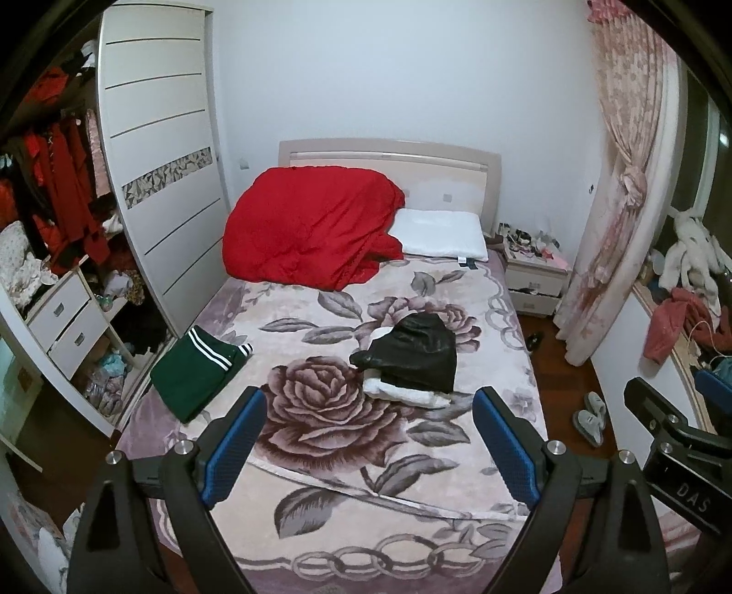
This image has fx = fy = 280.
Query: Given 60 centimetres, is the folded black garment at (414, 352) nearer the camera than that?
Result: Nope
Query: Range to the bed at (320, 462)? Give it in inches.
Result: 26.0
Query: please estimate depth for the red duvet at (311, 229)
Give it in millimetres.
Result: 1242
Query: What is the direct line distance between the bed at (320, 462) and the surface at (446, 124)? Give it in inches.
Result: 68.0
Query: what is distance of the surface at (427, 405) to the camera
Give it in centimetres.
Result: 75.9
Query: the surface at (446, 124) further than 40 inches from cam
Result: Yep
